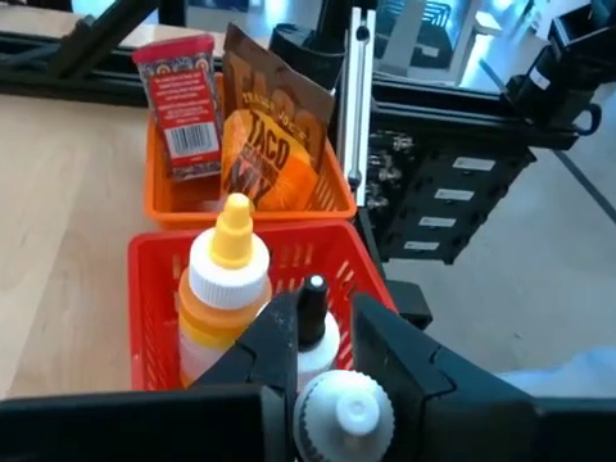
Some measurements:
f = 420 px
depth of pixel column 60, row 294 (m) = 0.221
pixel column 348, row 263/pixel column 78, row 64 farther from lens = pixel column 78, row 64
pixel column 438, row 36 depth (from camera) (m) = 1.586
